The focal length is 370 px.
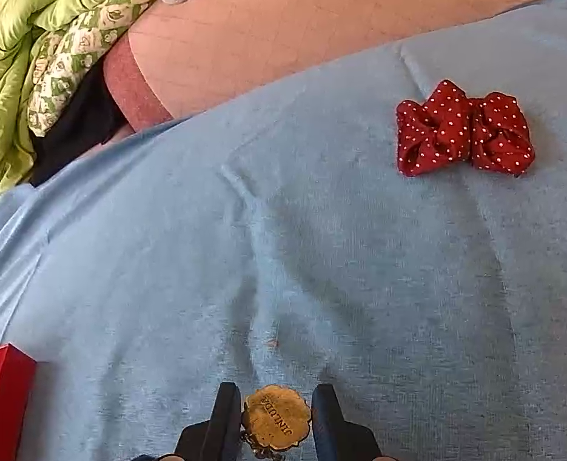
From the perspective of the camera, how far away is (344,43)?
1.467 feet

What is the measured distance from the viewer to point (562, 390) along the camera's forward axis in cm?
11.2

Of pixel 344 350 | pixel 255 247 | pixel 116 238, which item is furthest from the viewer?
pixel 116 238

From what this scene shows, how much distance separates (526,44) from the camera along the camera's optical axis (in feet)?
0.949

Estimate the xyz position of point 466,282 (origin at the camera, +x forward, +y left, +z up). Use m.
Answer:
(0.167, -0.091, -0.023)

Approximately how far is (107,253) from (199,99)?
0.931 ft

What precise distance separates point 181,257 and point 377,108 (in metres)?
0.207

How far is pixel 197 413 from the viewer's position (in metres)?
0.181

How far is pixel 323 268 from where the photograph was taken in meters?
0.213

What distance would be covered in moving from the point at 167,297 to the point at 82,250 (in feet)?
0.628

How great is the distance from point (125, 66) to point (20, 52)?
0.927 ft

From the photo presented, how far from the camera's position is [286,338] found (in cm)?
19.1

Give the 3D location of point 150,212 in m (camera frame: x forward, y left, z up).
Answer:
(0.358, 0.133, 0.021)

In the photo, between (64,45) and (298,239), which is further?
(64,45)

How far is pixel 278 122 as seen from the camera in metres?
0.363

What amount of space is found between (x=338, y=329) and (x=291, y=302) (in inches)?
1.35

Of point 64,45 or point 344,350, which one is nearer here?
point 344,350

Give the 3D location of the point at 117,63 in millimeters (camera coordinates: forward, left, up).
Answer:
(513, 258, 278)

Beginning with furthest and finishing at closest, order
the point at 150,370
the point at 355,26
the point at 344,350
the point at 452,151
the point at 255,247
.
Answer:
the point at 355,26
the point at 255,247
the point at 150,370
the point at 452,151
the point at 344,350

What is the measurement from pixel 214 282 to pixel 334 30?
1.236 feet

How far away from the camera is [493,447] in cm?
11.1

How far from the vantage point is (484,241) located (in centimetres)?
17.8

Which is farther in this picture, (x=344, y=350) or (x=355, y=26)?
(x=355, y=26)
